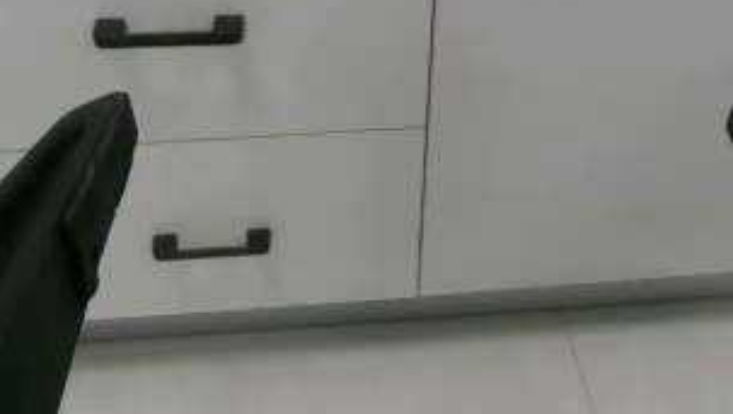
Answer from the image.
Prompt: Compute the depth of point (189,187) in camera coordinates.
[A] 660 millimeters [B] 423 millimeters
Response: A

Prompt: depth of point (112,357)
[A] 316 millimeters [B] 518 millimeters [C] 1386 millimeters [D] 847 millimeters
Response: D

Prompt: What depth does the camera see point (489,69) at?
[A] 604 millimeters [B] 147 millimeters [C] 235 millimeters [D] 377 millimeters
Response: A

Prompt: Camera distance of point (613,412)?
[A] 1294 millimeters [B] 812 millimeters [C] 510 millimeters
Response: B

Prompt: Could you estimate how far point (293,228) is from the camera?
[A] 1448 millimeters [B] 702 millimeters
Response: B

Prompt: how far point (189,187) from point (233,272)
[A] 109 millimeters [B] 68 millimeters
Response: A

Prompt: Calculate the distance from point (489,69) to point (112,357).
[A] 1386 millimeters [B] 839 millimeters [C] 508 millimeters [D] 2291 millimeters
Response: C

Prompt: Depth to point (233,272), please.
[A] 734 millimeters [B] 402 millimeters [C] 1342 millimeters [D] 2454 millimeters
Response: A

